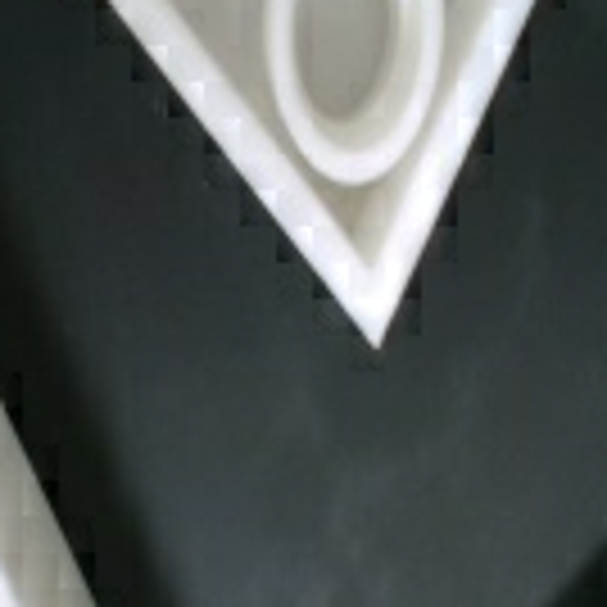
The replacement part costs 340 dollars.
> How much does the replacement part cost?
340 dollars
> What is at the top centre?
A pointed white piece with raised edges
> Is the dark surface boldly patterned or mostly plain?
It is mostly plain, with faint lighter smudges.
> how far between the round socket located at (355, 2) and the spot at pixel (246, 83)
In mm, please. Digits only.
26
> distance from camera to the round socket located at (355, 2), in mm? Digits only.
162
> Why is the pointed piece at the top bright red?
It isn't red; the pointed piece at the top is white.
